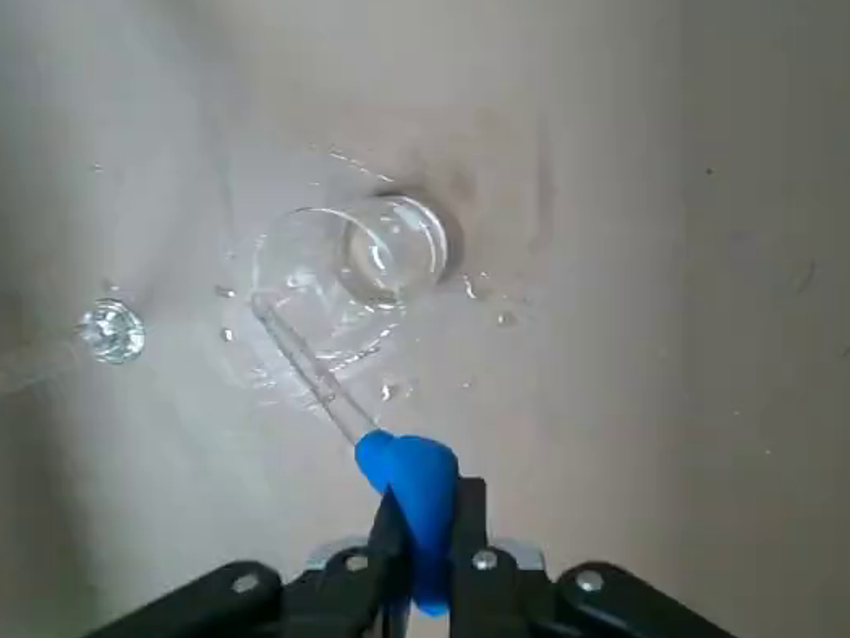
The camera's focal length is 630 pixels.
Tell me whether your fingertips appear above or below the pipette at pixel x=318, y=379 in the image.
below
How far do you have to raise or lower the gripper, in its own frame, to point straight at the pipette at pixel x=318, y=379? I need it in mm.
64 down
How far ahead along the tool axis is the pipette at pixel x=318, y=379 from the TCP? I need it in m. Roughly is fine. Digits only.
0.36
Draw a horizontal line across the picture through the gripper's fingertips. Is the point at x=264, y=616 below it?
yes
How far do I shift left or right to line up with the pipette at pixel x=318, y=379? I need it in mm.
122 to the left
